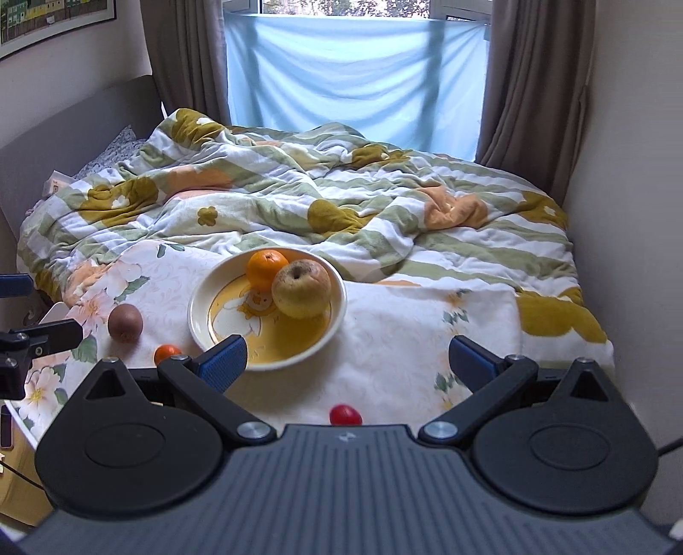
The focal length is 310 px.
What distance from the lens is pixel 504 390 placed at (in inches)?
2.72

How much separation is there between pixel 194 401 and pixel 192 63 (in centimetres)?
170.3

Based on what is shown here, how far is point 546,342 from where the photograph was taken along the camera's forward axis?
47.2 centimetres

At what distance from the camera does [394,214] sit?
804mm

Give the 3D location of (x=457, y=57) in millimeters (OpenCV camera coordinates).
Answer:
(499, -914, 1141)

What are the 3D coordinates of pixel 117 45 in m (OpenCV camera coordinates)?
(-1.187, -1.129, 1.029)

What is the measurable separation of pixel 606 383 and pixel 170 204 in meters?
1.063

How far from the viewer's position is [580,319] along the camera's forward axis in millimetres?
472

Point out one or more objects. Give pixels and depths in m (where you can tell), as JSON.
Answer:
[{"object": "brown kiwi", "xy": [125, 322], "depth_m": 0.333}, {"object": "wrinkled yellow apple", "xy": [301, 288], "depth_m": 0.349}, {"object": "small red fruit", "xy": [345, 414], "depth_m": 0.281}, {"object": "small mandarin", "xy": [167, 352]}, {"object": "cream bowl", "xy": [201, 299], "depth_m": 0.384}]

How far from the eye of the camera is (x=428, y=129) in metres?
1.404

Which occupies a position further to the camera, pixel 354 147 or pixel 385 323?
pixel 354 147

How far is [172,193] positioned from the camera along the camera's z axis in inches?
37.71

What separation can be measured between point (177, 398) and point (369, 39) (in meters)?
1.544

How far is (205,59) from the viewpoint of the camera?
1218 mm

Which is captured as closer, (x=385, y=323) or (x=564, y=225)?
(x=385, y=323)

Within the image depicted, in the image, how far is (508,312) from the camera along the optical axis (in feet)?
1.263

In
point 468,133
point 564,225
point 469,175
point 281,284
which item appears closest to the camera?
point 281,284

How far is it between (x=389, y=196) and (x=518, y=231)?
0.401m
